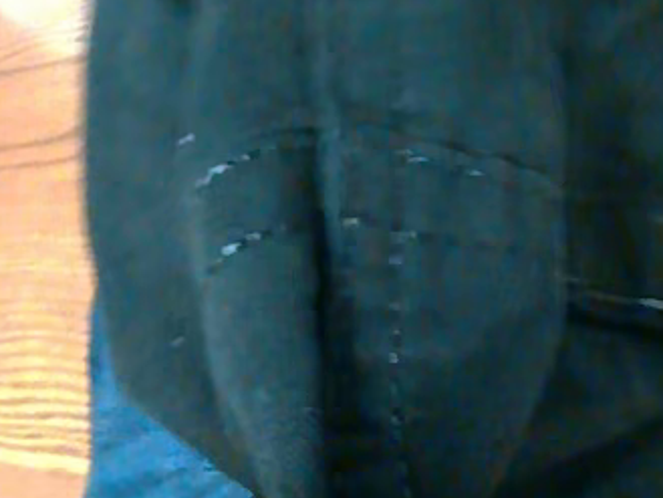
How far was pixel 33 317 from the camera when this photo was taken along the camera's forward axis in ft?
1.402

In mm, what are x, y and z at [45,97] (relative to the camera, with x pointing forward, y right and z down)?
(487, -205, -108)

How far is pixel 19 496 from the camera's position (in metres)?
0.387

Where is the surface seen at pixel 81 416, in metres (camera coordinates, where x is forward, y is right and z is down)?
(0.383, -0.145, 0.098)

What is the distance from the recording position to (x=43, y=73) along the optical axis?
496 millimetres

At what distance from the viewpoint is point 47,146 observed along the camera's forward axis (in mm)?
470

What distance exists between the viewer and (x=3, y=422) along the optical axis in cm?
41.2

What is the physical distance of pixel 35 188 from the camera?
18.23 inches

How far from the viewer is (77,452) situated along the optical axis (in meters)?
0.376

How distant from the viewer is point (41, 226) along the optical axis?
0.449 meters

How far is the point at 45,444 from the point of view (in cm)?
39.0
